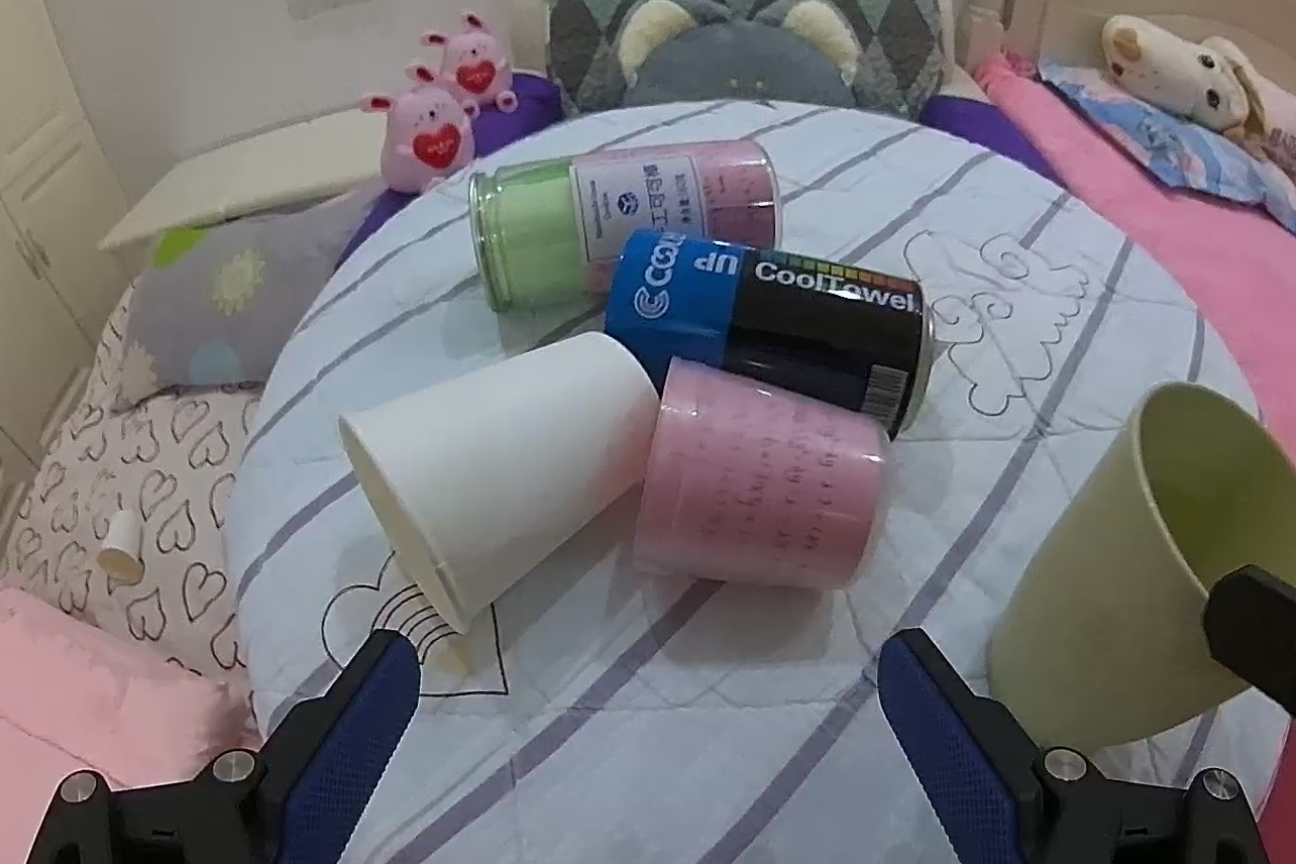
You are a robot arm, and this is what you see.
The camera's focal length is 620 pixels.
* **depth of the white paper cup near x=498, y=467:** 0.159m
* **the pink cup near x=760, y=477 width (real):** 0.064m
* **front-most of the green cup near x=1154, y=588, the pink cup near x=760, y=477:** The green cup
